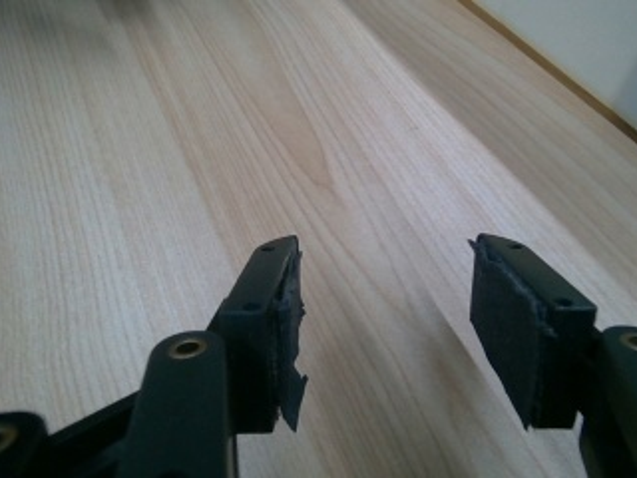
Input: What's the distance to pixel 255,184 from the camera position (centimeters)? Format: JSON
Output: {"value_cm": 14.8}
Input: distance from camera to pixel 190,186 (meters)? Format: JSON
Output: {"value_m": 0.151}
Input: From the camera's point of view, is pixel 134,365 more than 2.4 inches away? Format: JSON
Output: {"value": true}
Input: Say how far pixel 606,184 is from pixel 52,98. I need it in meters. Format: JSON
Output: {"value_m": 0.211}
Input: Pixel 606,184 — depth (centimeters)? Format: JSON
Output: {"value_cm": 13.1}
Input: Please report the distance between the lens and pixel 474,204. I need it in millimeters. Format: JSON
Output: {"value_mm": 133}
